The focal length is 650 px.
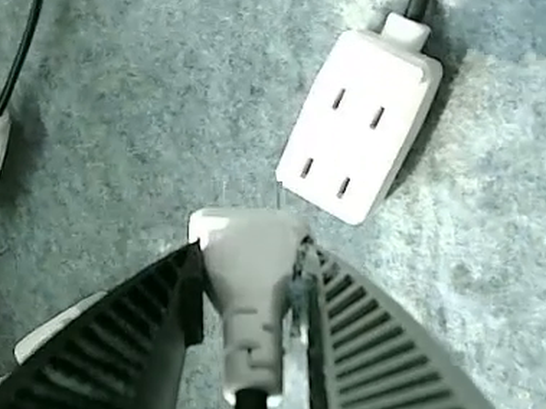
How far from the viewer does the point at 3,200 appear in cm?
27.2

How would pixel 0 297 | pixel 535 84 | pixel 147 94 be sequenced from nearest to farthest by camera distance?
pixel 535 84 < pixel 147 94 < pixel 0 297

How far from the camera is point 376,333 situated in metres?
0.099

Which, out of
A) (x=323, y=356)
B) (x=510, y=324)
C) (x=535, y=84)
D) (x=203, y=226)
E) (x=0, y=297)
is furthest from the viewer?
(x=0, y=297)

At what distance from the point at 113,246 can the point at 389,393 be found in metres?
0.181

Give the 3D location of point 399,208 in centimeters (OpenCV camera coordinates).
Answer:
(3.8, 0.1, 19.6)

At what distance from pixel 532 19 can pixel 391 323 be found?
0.103 meters

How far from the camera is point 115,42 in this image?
0.224 m

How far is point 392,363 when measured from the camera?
0.093 m

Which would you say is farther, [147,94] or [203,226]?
[147,94]

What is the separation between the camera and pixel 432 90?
17.4 cm

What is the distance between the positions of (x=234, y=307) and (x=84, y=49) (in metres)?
0.153

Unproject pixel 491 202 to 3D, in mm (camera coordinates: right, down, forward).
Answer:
(60, -1, 183)

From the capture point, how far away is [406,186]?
7.62 inches

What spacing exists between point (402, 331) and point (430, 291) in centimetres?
10.4

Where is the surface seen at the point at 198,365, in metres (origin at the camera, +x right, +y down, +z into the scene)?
(-0.029, 0.061, 0.251)

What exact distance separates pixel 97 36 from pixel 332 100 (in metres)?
0.100

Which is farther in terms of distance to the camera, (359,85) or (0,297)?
(0,297)

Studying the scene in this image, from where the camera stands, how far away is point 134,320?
0.336 feet

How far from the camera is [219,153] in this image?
218 mm

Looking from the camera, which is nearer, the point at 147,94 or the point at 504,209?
the point at 504,209

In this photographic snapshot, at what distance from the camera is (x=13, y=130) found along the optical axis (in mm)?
259

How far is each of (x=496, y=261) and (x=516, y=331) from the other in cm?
2.2
